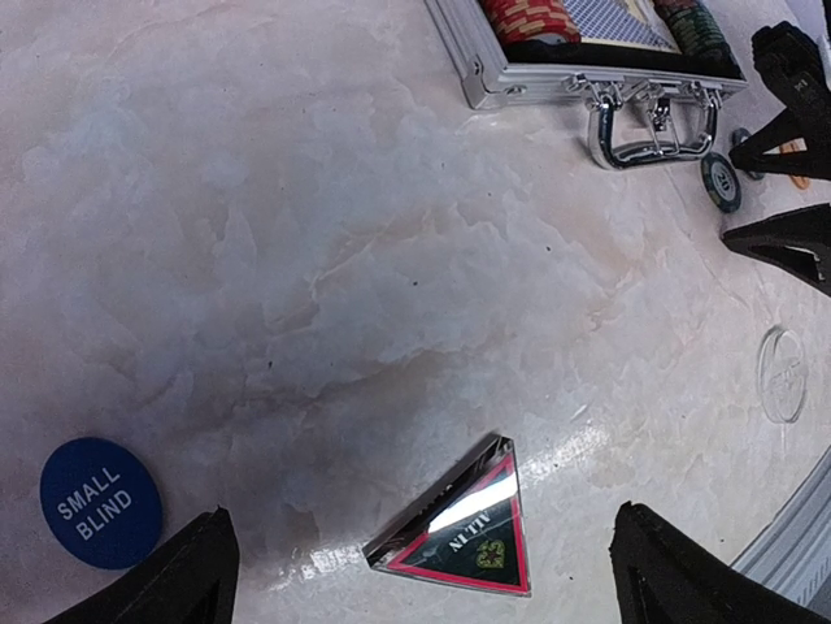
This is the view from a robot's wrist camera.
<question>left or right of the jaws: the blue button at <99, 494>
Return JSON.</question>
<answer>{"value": "left"}</answer>
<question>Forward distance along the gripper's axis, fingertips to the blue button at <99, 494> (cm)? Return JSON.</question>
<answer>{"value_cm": 2.1}</answer>
